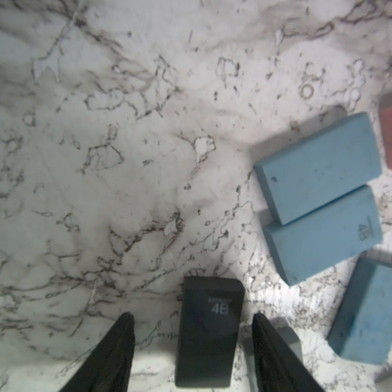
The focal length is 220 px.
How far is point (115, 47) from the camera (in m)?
0.074
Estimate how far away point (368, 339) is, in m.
0.097
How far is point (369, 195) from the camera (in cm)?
8.6
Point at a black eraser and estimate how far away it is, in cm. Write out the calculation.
Location: (209, 340)
Edge pixels: (179, 330), (238, 336)
Apparent size = sqrt((238 - 179)**2 + (336 - 330)**2) = 59 px
Real size ~ 2.4 cm
Depth = focal length * real size / apparent size = 220 * 2.4 / 59 = 8.9 cm
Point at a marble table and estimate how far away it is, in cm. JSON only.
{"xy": [39, 170], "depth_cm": 7.9}
